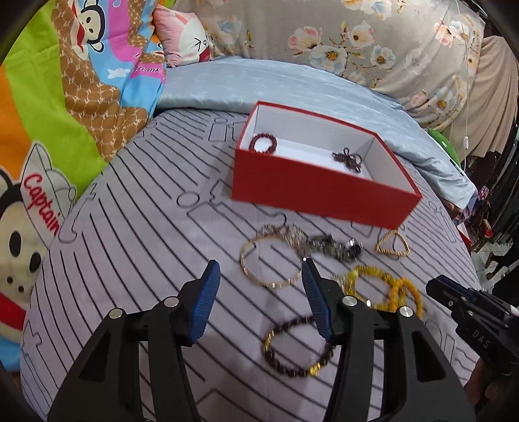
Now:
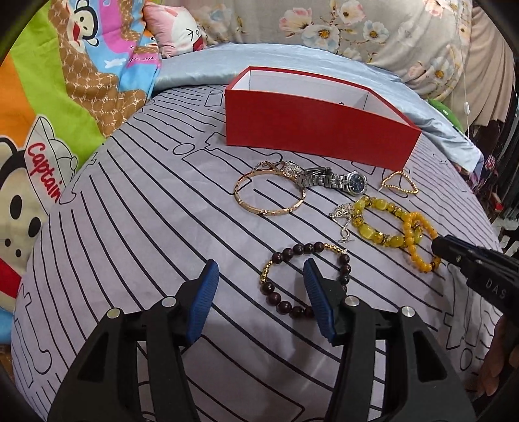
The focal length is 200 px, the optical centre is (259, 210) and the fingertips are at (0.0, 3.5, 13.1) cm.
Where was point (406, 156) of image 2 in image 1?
[404, 216]
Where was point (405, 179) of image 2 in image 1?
[399, 239]
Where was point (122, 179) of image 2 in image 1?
[126, 228]
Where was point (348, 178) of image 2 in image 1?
[347, 248]
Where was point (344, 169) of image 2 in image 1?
[343, 232]
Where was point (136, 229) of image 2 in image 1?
[144, 288]
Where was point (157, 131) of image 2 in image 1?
[160, 170]
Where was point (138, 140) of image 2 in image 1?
[140, 177]
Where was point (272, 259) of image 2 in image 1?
[273, 330]
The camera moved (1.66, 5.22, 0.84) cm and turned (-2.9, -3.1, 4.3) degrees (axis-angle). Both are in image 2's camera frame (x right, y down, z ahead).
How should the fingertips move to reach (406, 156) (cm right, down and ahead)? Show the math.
Same point in image 1: (404, 216)
Lens distortion: too large to triangulate
Depth by eye: about 19.1 cm
Right of the camera: about 18.0 cm
Down from the camera: about -6.6 cm
From the fingertips = (right, down, depth) - fingertips = (18.0, -6.6, 19.1) - (0.0, 3.5, 13.1) = (18.0, -10.1, 6.0) cm
Would closing now pinch that exact spot? no
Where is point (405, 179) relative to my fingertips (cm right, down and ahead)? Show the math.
Same point in image 1: (399, 239)
Lens distortion: too large to triangulate
Depth by eye: about 20.6 cm
Right of the camera: about 18.8 cm
Down from the camera: about -4.0 cm
From the fingertips = (right, down, depth) - fingertips = (18.8, -4.0, 20.6) - (0.0, 3.5, 13.1) = (18.8, -7.5, 7.5) cm
Would closing now pinch that exact spot? no
